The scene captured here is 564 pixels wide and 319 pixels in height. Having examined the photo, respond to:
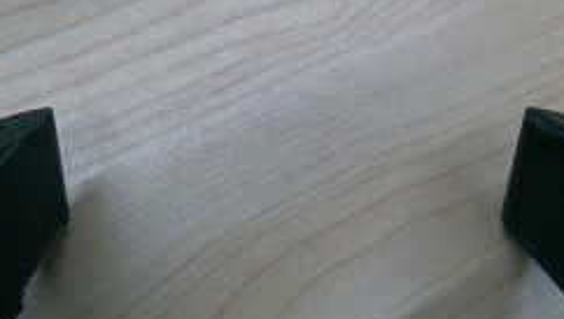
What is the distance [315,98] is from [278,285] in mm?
42

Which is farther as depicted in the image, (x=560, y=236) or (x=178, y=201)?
(x=178, y=201)

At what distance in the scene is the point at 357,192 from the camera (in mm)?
107

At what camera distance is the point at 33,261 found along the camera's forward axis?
0.079 metres

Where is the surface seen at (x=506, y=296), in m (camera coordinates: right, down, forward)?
(0.044, 0.027, 0.101)

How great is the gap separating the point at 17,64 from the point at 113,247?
4.9cm

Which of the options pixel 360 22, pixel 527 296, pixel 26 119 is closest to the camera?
pixel 26 119

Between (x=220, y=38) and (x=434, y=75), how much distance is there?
51 millimetres

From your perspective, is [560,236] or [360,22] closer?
[560,236]

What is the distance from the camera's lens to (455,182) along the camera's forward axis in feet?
0.359

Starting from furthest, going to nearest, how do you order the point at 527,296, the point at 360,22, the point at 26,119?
the point at 360,22, the point at 527,296, the point at 26,119

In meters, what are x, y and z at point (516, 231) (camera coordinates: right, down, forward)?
(0.046, 0.014, 0.103)

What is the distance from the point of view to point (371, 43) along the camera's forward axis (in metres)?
0.121

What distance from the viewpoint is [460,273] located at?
0.102 m

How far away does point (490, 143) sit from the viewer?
0.373ft

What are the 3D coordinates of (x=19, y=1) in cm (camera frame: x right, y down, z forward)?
(-6.4, -3.8, 11.8)

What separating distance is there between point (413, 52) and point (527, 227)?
4.9 cm

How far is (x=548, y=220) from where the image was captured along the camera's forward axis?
0.085 m

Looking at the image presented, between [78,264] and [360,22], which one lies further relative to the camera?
[360,22]

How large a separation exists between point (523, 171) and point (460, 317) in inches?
1.21

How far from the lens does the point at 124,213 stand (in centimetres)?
10.2

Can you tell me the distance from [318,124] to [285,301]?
0.126 ft

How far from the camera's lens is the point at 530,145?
0.286ft
